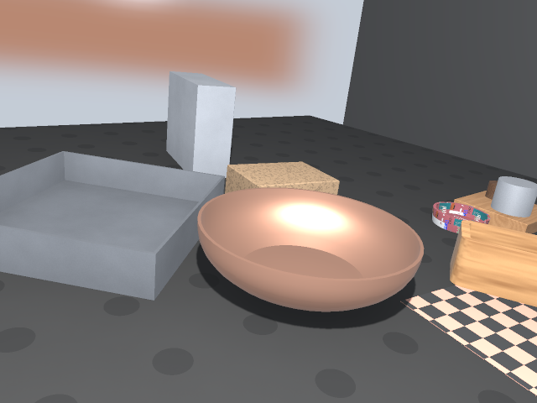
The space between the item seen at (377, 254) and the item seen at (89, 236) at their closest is 0.012 m.
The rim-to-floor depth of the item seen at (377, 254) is 0.038 m.
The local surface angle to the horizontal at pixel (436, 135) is 90°.
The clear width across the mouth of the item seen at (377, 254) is 0.148 m.
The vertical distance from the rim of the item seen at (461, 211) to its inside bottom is 0.011 m.
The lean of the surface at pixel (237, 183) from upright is 0°.
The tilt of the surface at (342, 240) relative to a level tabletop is 36°.
